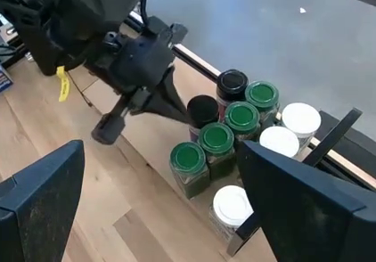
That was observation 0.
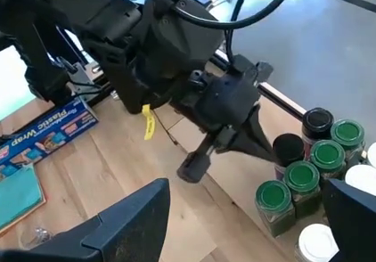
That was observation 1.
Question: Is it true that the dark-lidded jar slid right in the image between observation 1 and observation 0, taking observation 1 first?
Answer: no

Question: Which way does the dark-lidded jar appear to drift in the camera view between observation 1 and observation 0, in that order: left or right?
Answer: left

